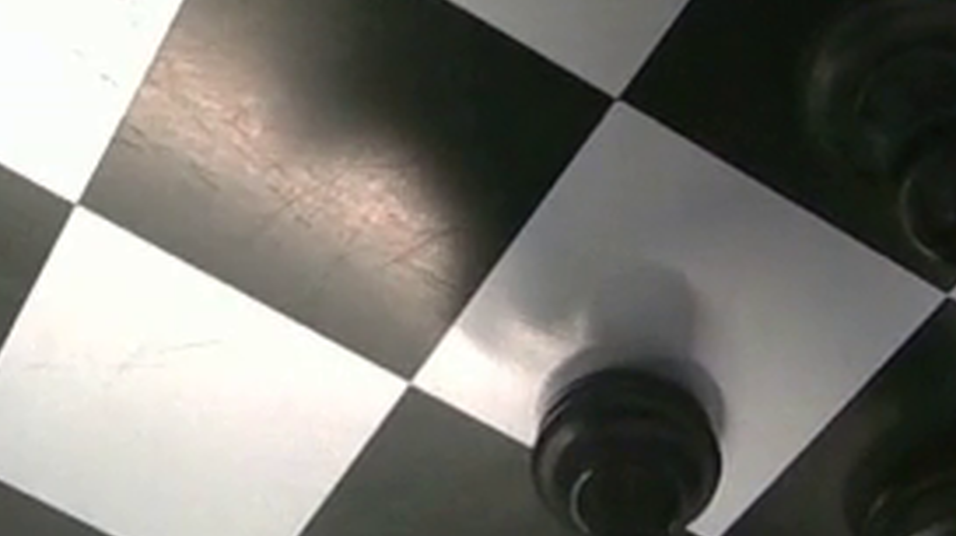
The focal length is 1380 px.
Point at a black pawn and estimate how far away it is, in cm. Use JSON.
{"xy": [628, 495], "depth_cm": 11.0}
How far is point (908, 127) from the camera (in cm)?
8.7
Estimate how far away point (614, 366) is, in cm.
11.6
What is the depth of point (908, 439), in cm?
11.7
